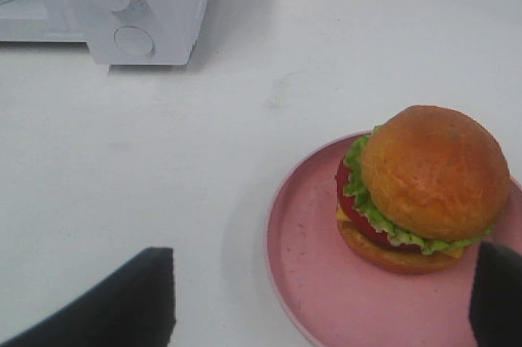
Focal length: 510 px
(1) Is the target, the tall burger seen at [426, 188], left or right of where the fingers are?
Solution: Right for the tall burger seen at [426, 188].
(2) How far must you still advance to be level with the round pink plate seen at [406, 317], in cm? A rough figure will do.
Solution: About 19 cm, forward only.
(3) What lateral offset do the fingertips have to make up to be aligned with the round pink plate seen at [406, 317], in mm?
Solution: It's 62 mm right.
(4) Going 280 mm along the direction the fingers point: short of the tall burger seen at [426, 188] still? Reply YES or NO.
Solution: NO
